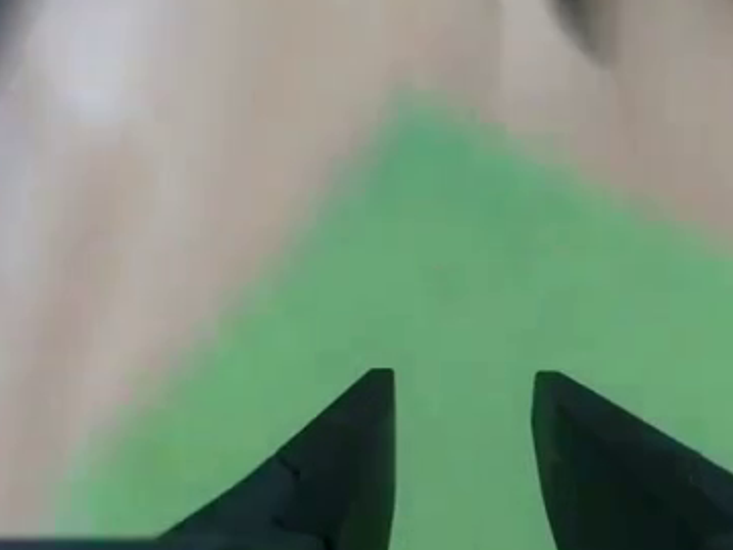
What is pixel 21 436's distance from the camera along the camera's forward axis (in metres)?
0.220

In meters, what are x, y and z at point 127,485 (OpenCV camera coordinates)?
(-0.073, 0.064, 0.205)

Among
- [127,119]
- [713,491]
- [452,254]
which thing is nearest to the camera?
[713,491]

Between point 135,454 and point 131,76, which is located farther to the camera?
point 131,76

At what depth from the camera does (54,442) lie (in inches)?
8.54

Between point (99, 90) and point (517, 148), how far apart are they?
7.05 inches

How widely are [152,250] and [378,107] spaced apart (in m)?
0.103

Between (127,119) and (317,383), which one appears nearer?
(317,383)

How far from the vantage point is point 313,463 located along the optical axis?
7.2cm

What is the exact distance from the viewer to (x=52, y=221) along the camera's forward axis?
0.262 metres

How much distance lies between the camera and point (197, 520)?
62mm

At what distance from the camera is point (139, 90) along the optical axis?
28.9cm

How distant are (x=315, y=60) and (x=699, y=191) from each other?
0.531ft

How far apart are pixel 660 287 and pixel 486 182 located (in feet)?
0.233

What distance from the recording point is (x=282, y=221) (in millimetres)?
246

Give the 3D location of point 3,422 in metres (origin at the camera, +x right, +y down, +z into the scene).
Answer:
(-0.119, 0.048, 0.223)

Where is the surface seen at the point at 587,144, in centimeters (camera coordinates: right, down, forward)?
(8.3, -4.9, 24.4)

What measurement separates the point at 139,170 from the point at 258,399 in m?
0.112

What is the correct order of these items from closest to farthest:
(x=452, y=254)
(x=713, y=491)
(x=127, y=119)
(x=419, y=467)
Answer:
(x=713, y=491) → (x=419, y=467) → (x=452, y=254) → (x=127, y=119)

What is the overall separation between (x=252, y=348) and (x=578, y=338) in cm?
10.6

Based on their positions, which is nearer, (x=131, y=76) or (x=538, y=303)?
(x=538, y=303)

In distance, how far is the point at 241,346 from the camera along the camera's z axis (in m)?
0.223

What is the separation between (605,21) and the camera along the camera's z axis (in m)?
0.273
